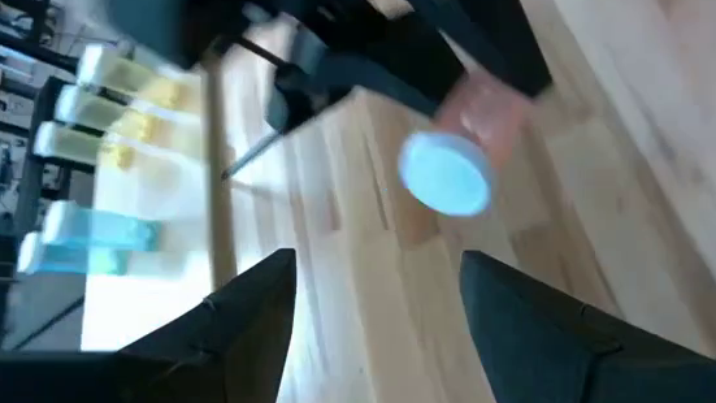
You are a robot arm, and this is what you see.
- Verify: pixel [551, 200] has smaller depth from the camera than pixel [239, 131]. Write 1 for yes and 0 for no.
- 1
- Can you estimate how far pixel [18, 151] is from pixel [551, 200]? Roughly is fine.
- 150 inches
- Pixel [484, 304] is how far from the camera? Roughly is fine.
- 4 inches
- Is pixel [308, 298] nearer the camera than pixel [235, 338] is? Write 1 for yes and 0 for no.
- 0
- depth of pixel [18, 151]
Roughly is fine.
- 119 inches
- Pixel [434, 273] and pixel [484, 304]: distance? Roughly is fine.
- 8 inches
